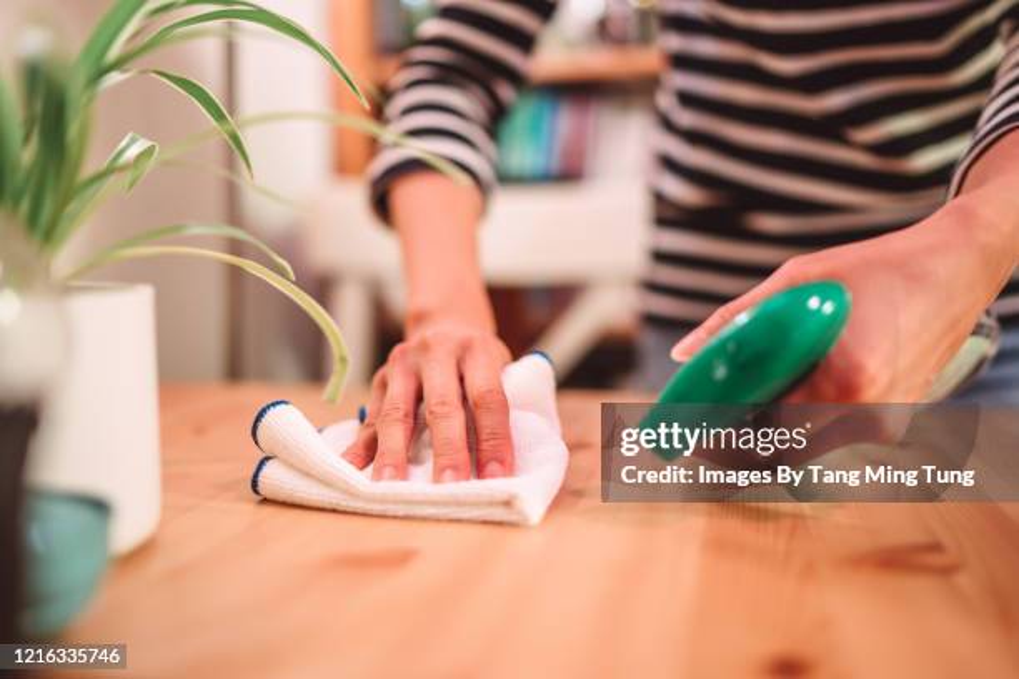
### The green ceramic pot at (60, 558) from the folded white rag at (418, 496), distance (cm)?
About 26.1 cm

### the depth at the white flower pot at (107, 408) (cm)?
About 84.8 cm

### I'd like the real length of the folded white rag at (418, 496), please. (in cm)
About 21.7 cm

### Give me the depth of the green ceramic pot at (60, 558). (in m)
About 0.778 m

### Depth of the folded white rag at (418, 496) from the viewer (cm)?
About 96.4 cm

